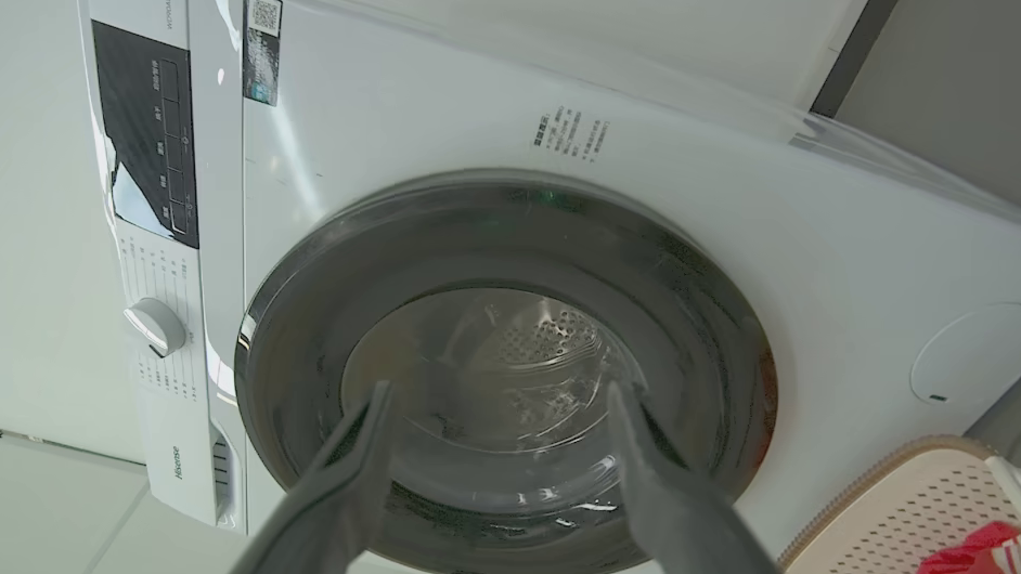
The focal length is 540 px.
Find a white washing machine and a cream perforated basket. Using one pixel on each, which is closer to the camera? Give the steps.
White washing machine: at (472, 227), depth ~ 37.4 cm
Cream perforated basket: at (944, 487), depth ~ 46.2 cm
Compare the depths: 37.4 < 46.2
Closer to the camera: white washing machine
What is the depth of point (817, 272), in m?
0.420
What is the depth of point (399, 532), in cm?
62.0
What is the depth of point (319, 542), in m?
0.078
